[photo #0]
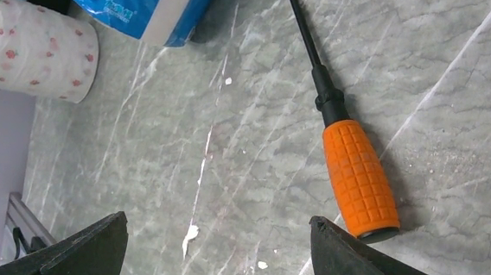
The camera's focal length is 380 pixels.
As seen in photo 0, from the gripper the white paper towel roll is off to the left.
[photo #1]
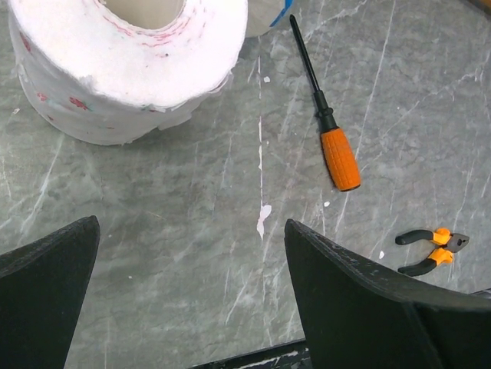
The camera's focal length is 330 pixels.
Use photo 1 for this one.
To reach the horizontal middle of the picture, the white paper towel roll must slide right.
